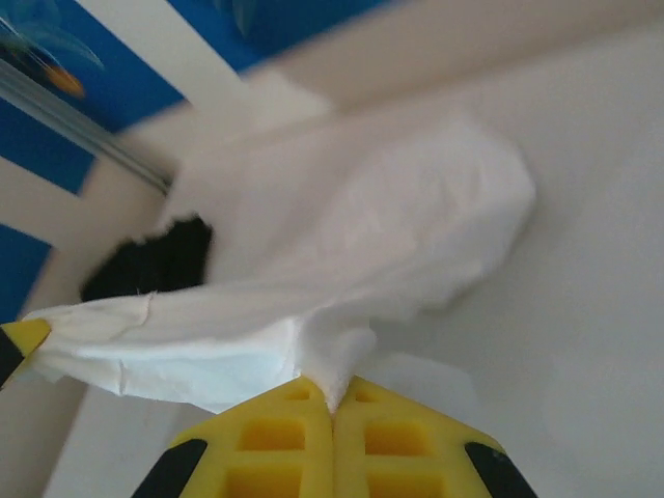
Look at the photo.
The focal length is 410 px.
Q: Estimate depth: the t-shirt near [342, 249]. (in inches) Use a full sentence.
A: The camera sees the t-shirt near [342, 249] at a depth of 20.6 in.
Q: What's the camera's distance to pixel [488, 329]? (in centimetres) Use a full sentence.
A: Seen from the camera, pixel [488, 329] lies at a depth of 38.3 cm.
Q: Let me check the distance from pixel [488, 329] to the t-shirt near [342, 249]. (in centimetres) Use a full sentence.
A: The t-shirt near [342, 249] lies at a distance from pixel [488, 329] of about 20.7 cm.
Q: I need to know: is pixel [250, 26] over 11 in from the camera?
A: Yes
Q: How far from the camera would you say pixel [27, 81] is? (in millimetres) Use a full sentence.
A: From where the picture was taken, pixel [27, 81] is about 722 mm away.
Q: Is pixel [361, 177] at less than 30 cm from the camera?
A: No
